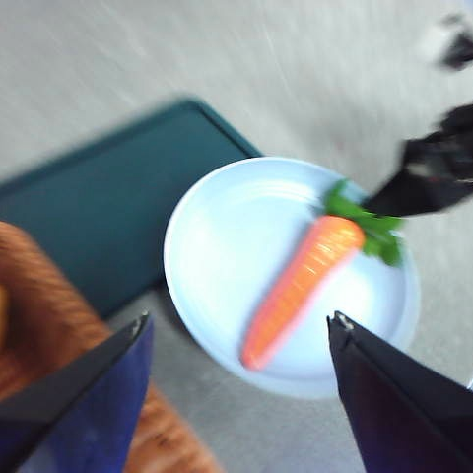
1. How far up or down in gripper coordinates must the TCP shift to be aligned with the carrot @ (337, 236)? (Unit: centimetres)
down by 6.1
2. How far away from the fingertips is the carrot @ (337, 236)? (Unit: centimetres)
26.4
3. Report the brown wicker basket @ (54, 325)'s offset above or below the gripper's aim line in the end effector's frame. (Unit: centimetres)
down by 9.2
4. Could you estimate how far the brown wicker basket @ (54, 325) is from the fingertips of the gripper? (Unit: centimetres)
21.9
